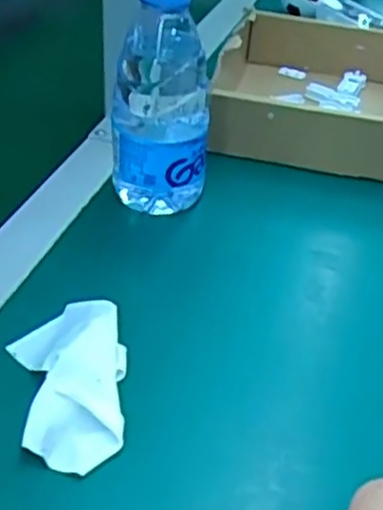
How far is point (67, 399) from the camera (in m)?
0.357
